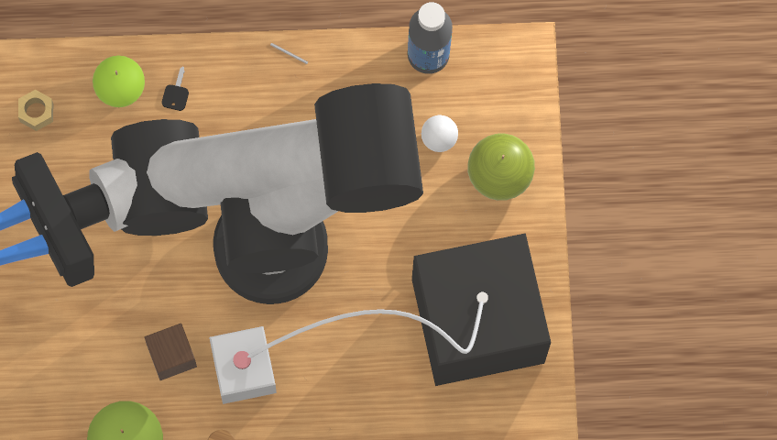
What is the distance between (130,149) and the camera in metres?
3.21

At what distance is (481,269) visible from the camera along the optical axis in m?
3.17

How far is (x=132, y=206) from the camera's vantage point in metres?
3.19

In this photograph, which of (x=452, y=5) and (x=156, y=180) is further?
(x=452, y=5)

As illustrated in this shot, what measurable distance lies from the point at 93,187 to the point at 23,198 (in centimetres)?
8.1

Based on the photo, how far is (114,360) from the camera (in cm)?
324.9

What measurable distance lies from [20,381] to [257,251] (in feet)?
1.17

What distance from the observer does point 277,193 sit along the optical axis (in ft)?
9.95

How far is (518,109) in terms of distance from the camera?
333.3cm

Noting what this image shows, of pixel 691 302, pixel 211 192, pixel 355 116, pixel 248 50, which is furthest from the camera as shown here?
pixel 691 302

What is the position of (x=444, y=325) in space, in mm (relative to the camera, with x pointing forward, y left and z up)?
(3148, -62, -117)

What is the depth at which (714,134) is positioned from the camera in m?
4.02

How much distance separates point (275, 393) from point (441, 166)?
1.081ft

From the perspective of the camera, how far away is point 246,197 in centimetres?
308.6

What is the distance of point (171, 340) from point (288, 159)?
33.0cm

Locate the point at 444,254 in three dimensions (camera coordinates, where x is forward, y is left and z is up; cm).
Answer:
(316.9, -6.3, -3.8)

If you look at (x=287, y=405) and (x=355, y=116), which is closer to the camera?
(x=355, y=116)
